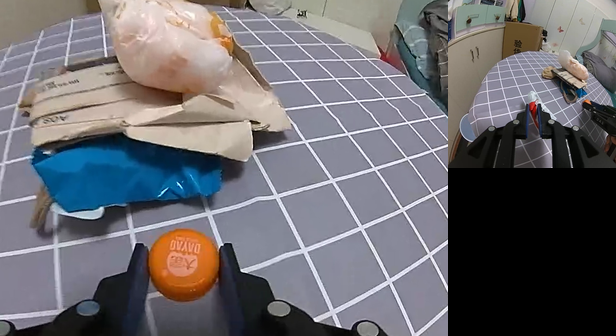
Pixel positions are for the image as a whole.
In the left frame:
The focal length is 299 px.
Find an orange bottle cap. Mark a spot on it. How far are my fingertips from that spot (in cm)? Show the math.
Where the fingertips would meet: at (186, 260), depth ≈ 12.9 cm
Orange bottle cap: at (183, 270), depth ≈ 11.0 cm
Forward = object depth - fingertip depth = 11.0 - 12.9 = -1.9 cm
Right of the fingertips ≈ -0.1 cm
Down from the fingertips ≈ -0.1 cm
Distance = sqrt(forward^2 + right^2 + down^2) = sqrt((-1.9)^2 + (-0.1)^2 + (-0.1)^2) = 1.9 cm
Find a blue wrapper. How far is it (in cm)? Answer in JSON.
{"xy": [124, 175], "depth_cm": 12.5}
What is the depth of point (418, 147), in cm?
17.8
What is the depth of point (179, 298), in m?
0.114
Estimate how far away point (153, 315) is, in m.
0.112
